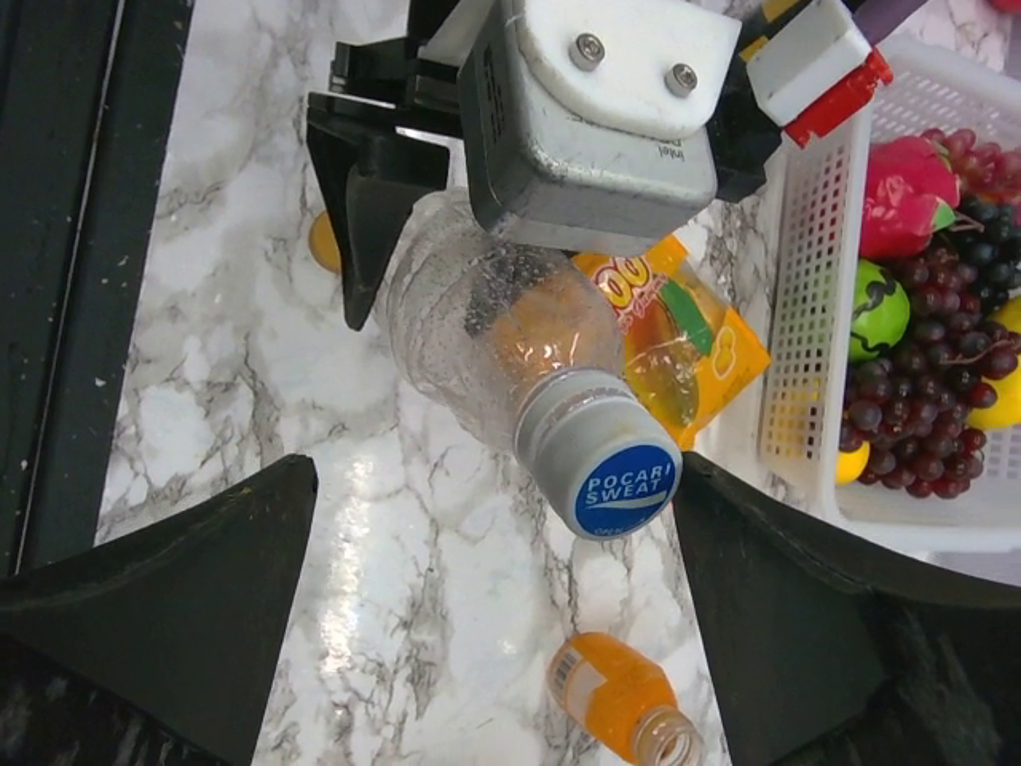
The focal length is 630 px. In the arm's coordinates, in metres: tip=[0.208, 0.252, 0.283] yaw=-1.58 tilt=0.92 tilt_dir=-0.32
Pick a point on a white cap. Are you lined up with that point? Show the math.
White cap: at (607, 466)
Where the gripper would land if lowered straight down: (349, 413)
Error right in the picture ≈ 0.016 m
Error up in the picture ≈ 0.003 m
Picture right, in the arm's axes = (cos(yaw), sin(yaw)) = (cos(-1.58), sin(-1.58)) = (-0.009, -1.000)
Picture up, in the arm's axes = (-sin(yaw), cos(yaw)) = (1.000, -0.009)
Move = error right · picture right + error up · picture up = 0.016 · (-0.009, -1.000) + 0.003 · (1.000, -0.009) = (0.003, -0.016) m
New position = tip + move = (0.208, 0.252) + (0.003, -0.016) = (0.211, 0.236) m
Length of the move = √(0.003² + (-0.016)²) = 0.016 m
Lined up (within 0.02 m)? 0.016 < 0.02, so yes
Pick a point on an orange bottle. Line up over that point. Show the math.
Orange bottle: at (614, 694)
Where the gripper would land if lowered straight down: (349, 413)
Error right in the picture ≈ 0.153 m
Error up in the picture ≈ -0.180 m
Picture right, in the arm's axes = (cos(yaw), sin(yaw)) = (cos(-1.58), sin(-1.58)) = (-0.009, -1.000)
Picture up, in the arm's axes = (-sin(yaw), cos(yaw)) = (1.000, -0.009)
Move = error right · picture right + error up · picture up = 0.153 · (-0.009, -1.000) + (-0.180) · (1.000, -0.009) = (-0.181, -0.151) m
New position = tip + move = (0.208, 0.252) + (-0.181, -0.151) = (0.027, 0.101) m
Length of the move = √((-0.181)² + (-0.151)²) = 0.236 m
Lined up before the move (within 0.02 m)? 0.236 ≥ 0.02, so no
